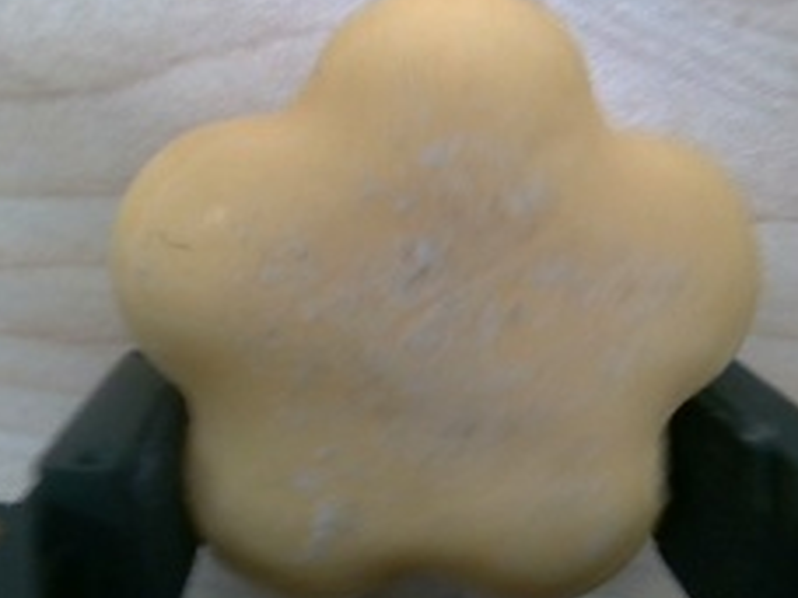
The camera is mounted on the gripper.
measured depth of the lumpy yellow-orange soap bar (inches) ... 2.7
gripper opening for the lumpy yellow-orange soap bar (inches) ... 2.3
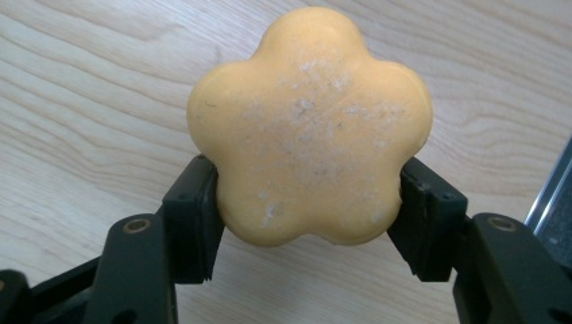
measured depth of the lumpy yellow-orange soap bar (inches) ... 2.7
